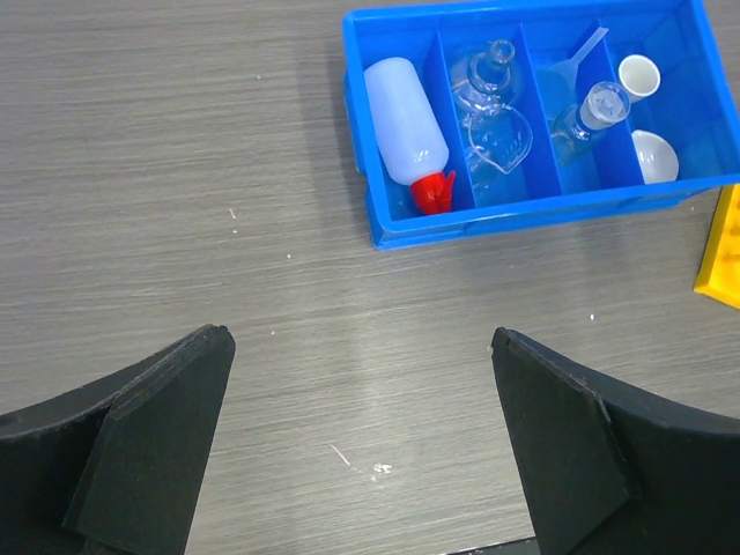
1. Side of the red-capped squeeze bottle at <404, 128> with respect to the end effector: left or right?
Going by the photo, right.
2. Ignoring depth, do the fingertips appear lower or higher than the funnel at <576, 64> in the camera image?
In the camera image, the fingertips appear lower than the funnel at <576, 64>.
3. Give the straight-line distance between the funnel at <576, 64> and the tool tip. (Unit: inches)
16.4 inches.
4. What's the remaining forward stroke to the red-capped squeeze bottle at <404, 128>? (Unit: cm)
27.9 centimetres ahead.
